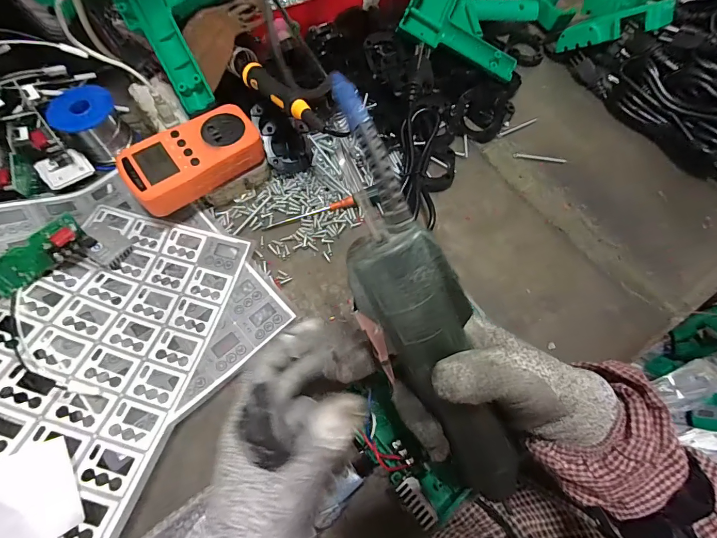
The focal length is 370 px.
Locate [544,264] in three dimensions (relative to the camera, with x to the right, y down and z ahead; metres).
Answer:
(0.194, -0.005, 0.386)

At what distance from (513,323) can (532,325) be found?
0.061 feet

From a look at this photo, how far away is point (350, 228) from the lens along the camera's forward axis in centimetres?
39.5

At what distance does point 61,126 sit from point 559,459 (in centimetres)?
52.3

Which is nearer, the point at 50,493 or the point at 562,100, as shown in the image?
the point at 50,493

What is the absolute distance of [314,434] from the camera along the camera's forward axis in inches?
7.47

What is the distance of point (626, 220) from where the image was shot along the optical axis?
0.405 m

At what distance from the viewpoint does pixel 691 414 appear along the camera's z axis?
0.738 meters

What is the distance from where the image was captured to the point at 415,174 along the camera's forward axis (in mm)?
391

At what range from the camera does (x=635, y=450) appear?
24.2cm

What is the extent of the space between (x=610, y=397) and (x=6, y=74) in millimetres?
640

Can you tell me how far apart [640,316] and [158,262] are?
47.6cm

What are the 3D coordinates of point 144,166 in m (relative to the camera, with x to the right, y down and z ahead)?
(-0.197, -0.094, 0.339)

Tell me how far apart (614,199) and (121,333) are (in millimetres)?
525

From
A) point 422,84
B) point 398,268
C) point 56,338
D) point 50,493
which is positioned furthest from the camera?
point 422,84

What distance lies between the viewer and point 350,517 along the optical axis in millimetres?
291

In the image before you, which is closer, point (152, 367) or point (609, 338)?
point (152, 367)

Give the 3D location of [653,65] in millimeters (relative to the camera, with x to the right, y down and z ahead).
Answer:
(359, -248, 449)

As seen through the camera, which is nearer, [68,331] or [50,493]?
[50,493]

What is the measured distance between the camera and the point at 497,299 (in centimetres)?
37.3

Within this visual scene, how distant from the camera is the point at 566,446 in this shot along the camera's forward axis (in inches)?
10.13

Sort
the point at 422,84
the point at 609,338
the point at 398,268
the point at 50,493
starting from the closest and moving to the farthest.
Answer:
the point at 398,268 < the point at 50,493 < the point at 609,338 < the point at 422,84

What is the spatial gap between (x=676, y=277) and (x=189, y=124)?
522mm
